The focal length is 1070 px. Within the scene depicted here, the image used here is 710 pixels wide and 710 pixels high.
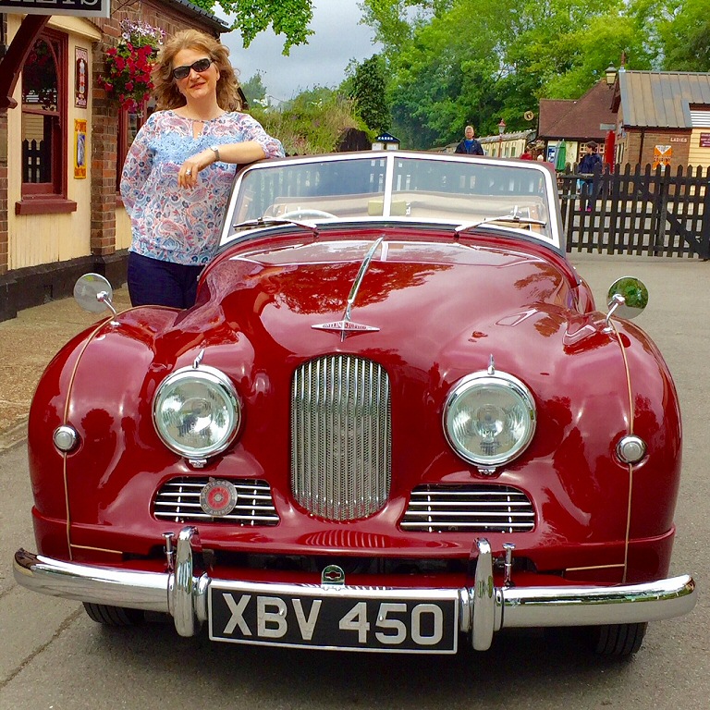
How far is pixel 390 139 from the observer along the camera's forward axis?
43.2 m

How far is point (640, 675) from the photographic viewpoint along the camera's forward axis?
3.20m

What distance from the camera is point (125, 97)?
1189 cm

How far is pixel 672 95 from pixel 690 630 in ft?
154

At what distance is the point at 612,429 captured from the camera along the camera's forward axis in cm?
286

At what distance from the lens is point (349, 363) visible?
287 cm

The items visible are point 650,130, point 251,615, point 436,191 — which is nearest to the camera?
point 251,615

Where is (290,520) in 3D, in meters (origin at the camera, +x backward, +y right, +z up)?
(-2.85, -0.17, -0.44)

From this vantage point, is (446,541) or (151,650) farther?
(151,650)

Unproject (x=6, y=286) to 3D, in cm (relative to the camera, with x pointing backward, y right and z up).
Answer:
(-944, -308, 61)

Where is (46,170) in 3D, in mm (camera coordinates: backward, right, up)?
(-10938, -3149, 1884)

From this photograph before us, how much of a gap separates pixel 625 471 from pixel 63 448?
1.53m

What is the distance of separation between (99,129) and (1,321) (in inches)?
134

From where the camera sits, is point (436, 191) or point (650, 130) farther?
point (650, 130)

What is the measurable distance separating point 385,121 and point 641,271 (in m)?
47.1

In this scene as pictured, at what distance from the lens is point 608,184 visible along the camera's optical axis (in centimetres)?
1764

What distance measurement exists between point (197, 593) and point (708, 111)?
46.6 metres

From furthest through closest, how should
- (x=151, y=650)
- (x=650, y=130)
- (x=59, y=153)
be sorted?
1. (x=650, y=130)
2. (x=59, y=153)
3. (x=151, y=650)

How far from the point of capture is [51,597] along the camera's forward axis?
378 cm

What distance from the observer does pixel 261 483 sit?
115 inches

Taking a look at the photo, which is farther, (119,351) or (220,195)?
(220,195)

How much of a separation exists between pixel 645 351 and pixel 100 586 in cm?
164

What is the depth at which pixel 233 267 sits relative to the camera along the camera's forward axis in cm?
383
